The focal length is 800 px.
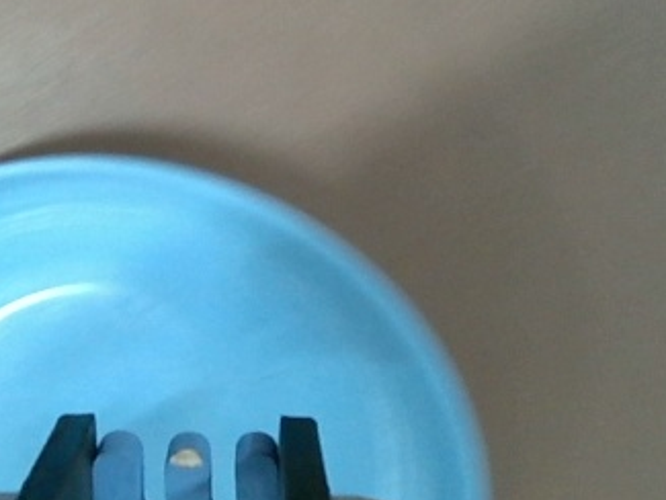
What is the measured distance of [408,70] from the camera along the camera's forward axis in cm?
20.8

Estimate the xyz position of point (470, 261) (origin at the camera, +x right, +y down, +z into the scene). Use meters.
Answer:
(0.037, 0.003, 0.224)

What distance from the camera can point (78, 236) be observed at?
0.671 ft

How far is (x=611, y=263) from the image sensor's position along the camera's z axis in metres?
0.23

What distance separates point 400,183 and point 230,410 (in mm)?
79

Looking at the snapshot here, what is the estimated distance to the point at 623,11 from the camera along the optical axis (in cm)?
20.9

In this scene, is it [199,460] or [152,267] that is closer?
[199,460]

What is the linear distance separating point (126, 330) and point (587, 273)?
12.7 centimetres

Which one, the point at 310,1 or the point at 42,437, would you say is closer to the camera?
the point at 310,1

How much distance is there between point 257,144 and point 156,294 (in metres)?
0.05

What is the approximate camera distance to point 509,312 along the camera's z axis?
0.753 feet

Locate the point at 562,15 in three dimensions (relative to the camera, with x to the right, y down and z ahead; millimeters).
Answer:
(58, -60, 208)

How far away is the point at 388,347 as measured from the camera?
0.21m

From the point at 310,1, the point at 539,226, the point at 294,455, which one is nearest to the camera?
the point at 294,455

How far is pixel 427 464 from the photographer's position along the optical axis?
221mm

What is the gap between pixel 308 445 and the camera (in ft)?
0.50

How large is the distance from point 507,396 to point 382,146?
3.19 inches

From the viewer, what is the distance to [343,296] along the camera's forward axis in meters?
0.20

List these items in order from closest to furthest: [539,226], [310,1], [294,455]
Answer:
[294,455], [310,1], [539,226]

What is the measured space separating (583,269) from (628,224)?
0.02m

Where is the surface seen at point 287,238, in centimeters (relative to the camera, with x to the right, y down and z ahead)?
(-1.1, -0.3, 19.4)

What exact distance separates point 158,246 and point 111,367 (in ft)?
0.13

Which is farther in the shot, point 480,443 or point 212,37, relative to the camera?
point 480,443
